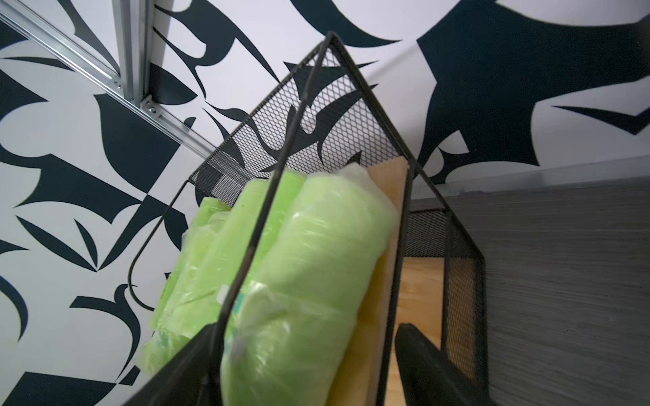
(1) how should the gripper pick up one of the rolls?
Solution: grip it gently around its sides and pull it out through the open part, keeping clear of the wire frame so the thin plastic doesn't snag.
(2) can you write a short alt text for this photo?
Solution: pale green rolls sitting in a black mesh basket against a bold black and white wall.
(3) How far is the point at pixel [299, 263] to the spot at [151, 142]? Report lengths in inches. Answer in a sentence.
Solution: The distance is about 21.6 inches.
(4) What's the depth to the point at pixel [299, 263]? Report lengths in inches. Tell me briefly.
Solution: Approximately 3.7 inches.
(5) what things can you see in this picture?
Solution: a dark wire mesh basket, some light green plastic-looking rolls, a tan board, a grey surface and a black and white patterned wall.
